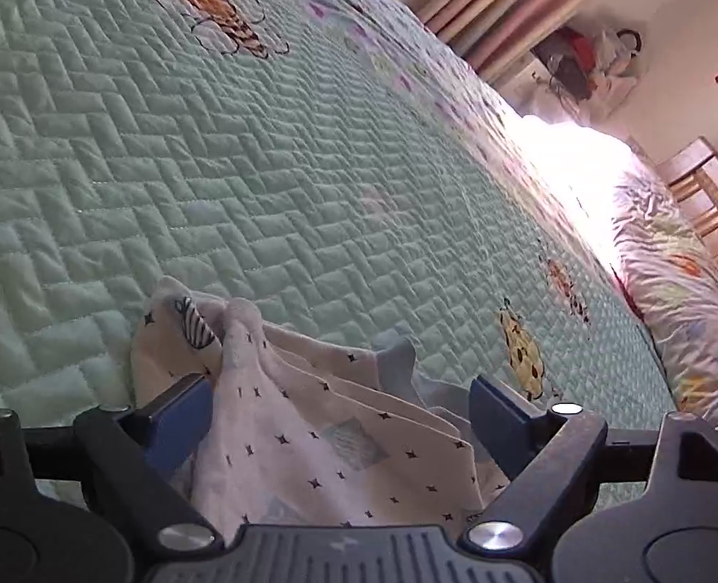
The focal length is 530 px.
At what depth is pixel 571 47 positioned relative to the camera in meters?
2.043

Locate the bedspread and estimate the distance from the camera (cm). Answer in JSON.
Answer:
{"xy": [67, 138], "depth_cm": 21.2}

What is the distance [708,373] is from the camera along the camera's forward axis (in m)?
0.919

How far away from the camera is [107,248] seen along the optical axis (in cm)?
20.0

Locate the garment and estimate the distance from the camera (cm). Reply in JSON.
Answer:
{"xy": [329, 434], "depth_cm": 21.7}

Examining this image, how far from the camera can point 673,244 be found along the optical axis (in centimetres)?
121.1

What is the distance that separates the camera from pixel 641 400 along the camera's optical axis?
27.90 inches

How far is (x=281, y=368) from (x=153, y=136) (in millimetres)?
145

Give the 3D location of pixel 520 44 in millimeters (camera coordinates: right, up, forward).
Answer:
(722, 1080, 2081)

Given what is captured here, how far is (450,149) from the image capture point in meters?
0.681

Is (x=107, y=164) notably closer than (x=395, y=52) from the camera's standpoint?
Yes

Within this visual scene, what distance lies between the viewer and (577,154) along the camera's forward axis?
1489 mm

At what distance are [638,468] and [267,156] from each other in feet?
0.980

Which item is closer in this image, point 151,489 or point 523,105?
point 151,489

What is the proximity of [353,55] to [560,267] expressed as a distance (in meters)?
0.440

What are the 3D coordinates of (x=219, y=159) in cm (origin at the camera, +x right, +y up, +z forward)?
(-8.2, 7.7, 29.7)

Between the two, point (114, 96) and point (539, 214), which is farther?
point (539, 214)

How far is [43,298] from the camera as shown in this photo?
0.544ft

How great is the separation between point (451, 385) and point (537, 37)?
221.3 cm
